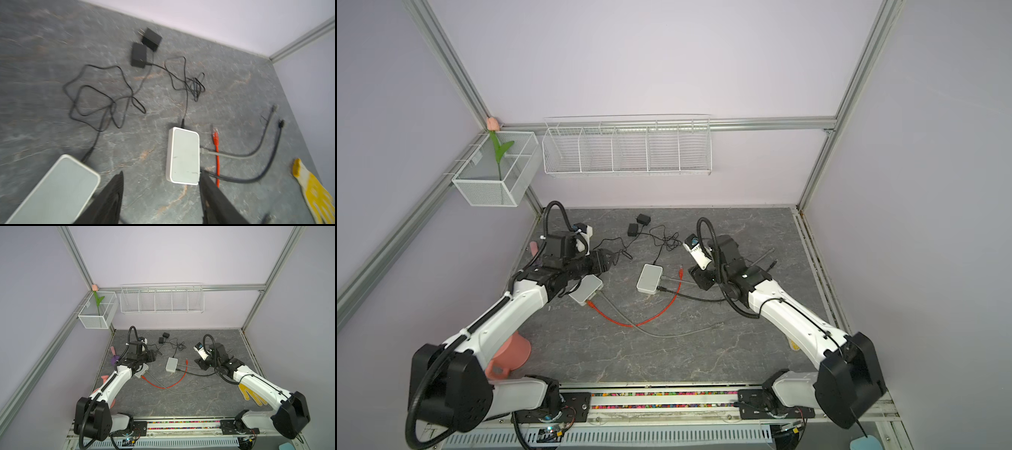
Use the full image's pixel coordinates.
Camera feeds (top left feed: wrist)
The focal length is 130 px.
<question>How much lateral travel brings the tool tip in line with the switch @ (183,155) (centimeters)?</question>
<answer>right by 5.6 cm</answer>
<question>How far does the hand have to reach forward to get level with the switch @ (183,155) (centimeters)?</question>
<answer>about 13.9 cm</answer>
